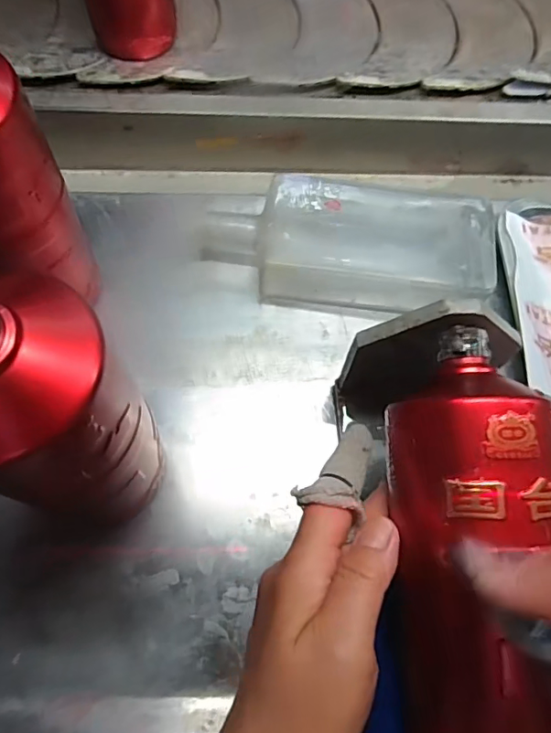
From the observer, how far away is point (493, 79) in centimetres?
47.4

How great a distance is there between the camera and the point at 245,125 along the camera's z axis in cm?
45.7

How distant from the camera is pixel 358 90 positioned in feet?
1.552

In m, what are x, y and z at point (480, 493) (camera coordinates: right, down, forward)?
(0.090, 0.056, 0.227)

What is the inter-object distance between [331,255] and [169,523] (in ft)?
0.729

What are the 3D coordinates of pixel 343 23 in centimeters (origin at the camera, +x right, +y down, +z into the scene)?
(6.7, -33.7, 50.8)

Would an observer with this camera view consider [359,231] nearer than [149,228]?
Yes

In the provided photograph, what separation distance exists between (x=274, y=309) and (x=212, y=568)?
200mm

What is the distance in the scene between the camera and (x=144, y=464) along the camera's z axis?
1.068ft

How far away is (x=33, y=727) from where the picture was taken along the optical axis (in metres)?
0.298

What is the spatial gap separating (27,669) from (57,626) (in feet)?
0.090

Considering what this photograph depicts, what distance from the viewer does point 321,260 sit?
0.383 metres

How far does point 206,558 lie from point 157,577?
0.107ft

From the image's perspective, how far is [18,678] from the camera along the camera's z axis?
310 mm

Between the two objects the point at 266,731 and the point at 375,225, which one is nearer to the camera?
the point at 266,731

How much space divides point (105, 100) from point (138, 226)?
11.6 cm

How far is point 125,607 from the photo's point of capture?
1.074ft

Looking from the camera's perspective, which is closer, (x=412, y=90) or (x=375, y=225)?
(x=375, y=225)

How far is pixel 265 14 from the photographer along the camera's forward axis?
509mm

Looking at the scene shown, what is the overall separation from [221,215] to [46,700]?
34.4cm

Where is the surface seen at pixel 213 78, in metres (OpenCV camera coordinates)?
(-0.056, -0.262, 0.470)

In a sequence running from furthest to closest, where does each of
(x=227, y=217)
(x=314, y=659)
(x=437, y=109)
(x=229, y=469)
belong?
1. (x=437, y=109)
2. (x=227, y=217)
3. (x=229, y=469)
4. (x=314, y=659)

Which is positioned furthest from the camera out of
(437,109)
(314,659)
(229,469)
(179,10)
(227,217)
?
(179,10)
